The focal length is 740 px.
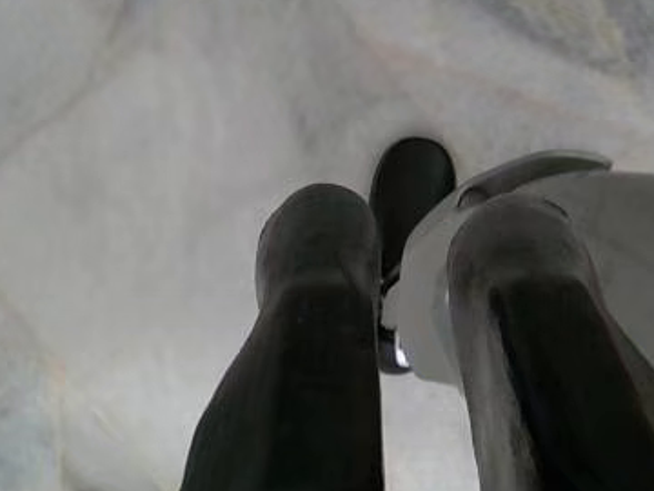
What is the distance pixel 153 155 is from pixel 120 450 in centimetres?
26.4

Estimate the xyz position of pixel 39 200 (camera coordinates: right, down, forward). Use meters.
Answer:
(-0.250, -0.039, 0.648)

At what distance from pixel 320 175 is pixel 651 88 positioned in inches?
11.37

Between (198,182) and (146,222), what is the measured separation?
5.8 cm

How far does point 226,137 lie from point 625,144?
340 mm

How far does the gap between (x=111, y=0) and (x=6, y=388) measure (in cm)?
35.2

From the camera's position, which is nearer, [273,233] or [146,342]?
[273,233]

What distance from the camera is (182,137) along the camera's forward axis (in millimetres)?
632

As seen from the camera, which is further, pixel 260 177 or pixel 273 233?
pixel 260 177

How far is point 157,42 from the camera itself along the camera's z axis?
621 mm

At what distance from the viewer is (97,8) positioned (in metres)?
0.620

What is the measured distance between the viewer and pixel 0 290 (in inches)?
26.04

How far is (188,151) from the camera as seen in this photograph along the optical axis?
63.4cm

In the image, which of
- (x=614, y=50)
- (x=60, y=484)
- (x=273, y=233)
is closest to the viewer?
(x=273, y=233)

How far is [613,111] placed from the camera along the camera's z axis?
1.984 feet

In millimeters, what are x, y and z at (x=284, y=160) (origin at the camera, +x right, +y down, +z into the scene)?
(-36, -73, 629)

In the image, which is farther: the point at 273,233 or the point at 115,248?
the point at 115,248

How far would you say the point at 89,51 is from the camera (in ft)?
2.055

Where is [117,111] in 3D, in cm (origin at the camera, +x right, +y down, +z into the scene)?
(-17.9, -11.5, 63.2)

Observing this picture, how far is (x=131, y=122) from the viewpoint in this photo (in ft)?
2.077

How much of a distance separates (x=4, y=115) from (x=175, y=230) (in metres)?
0.176

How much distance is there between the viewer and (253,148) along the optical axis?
0.629 metres

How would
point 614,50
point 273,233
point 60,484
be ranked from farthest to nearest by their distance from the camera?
point 60,484
point 614,50
point 273,233
